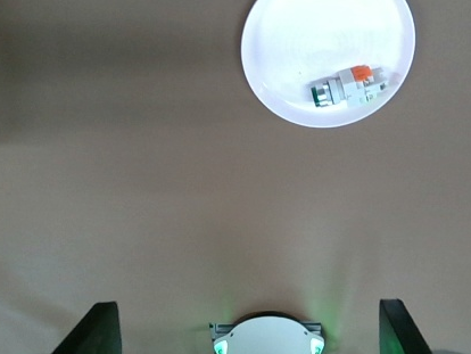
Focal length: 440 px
Prompt: How far is the plate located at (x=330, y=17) in front of your fingers, counting only the direction they point? No need to be exact.
Response: 32 centimeters

Prompt: how much to nudge the hand left or right for the plate
No need to be exact.
Response: 7 centimeters right

